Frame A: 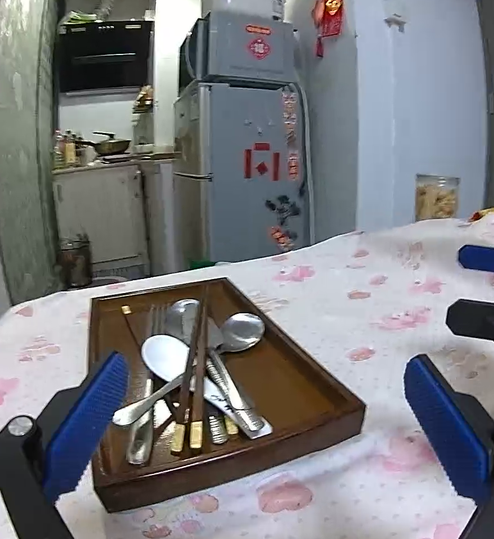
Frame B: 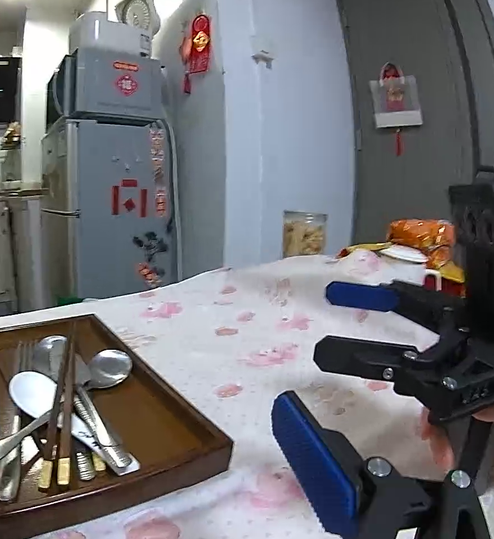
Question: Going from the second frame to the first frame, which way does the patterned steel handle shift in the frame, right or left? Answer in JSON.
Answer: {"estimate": "right"}

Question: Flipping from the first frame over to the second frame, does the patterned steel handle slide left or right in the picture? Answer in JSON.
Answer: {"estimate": "left"}

